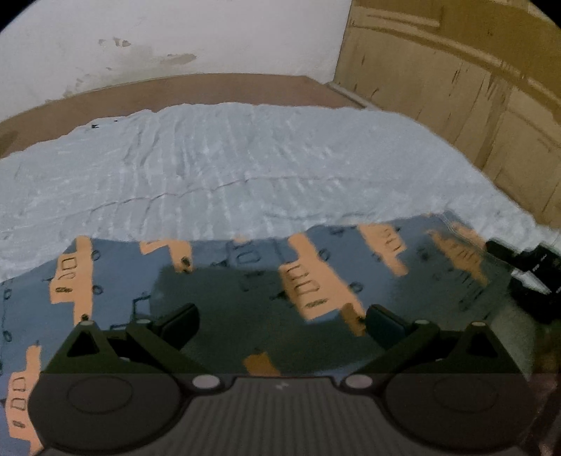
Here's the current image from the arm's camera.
The pale quilted bedspread at column 228, row 169 vs the point at column 176, row 245, which is nearer the lens? Tell me briefly. The nearer one is the point at column 176, row 245.
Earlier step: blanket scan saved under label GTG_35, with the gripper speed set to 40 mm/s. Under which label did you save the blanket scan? GTG_35
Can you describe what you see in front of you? A dark blue blanket with tan patches and a floral print lies across a bed with a pale, textured cover, with a white wall and wooden boards behind it and a black gripper in the foreground.
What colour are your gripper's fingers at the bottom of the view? Black
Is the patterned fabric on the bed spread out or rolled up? Spread out
